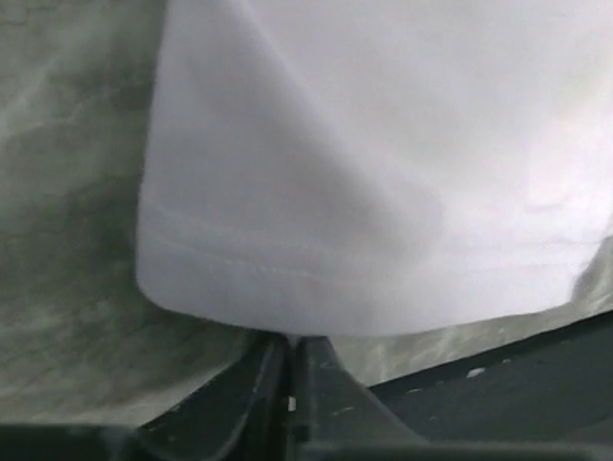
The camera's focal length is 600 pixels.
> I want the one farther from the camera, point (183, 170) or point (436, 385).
point (436, 385)
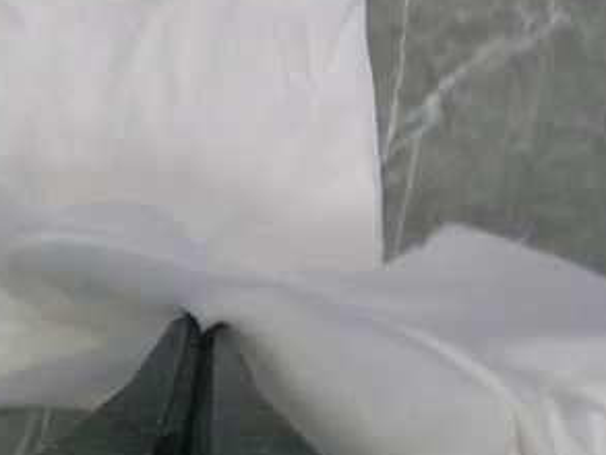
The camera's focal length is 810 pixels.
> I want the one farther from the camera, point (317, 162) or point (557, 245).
point (557, 245)
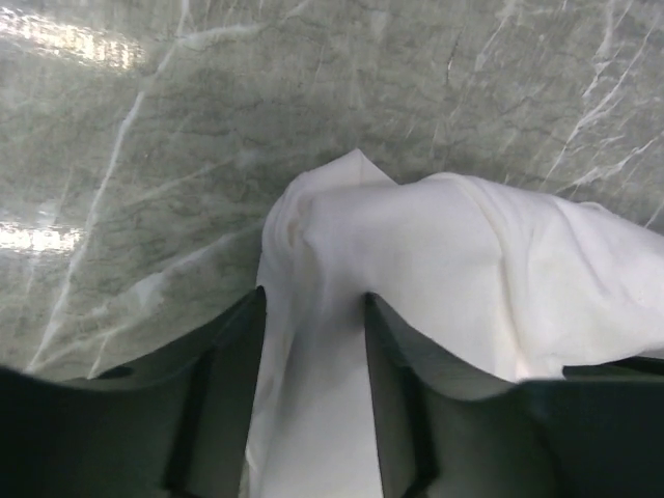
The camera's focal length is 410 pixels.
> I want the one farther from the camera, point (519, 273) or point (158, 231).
point (519, 273)
